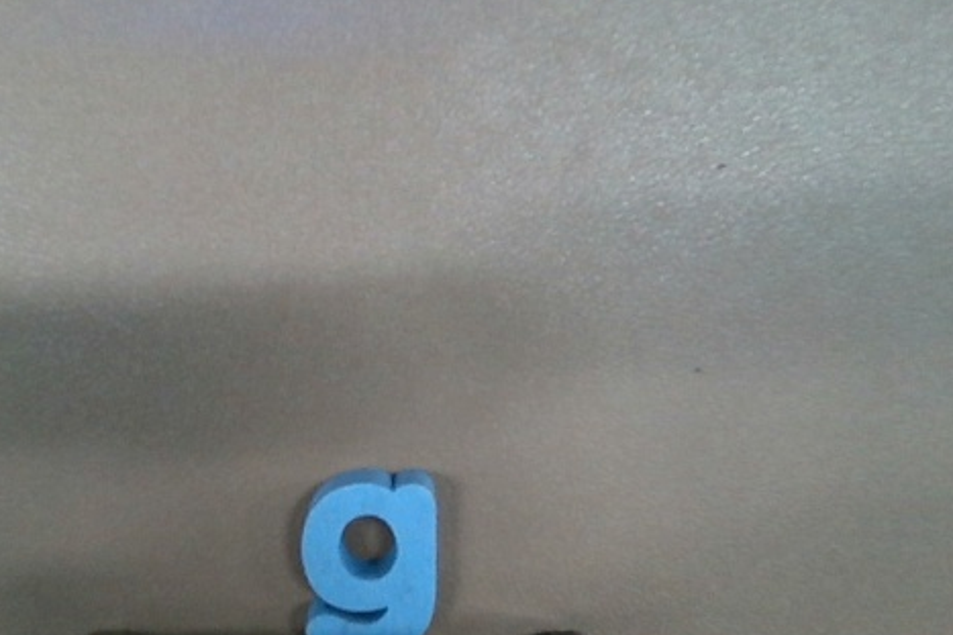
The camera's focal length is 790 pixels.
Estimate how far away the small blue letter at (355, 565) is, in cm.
13.8
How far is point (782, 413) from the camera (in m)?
0.14
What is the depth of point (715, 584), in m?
0.14
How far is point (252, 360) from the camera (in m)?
0.14
